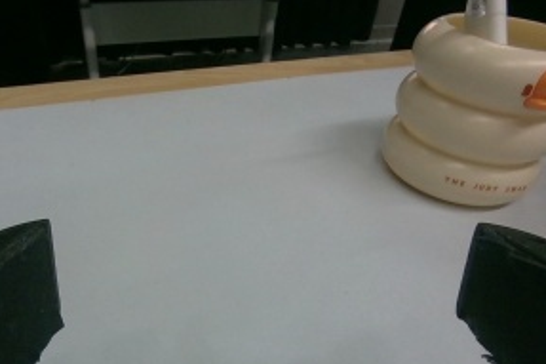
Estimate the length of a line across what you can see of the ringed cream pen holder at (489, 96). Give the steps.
Physical span ≈ 13.0 cm
Opposite edges: (462, 203), (523, 19)
Span in pixels = √((523 − 462)² + (203 − 19)²) = 194 px
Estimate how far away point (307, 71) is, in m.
0.507
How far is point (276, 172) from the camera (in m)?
0.292
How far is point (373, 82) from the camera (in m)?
0.435
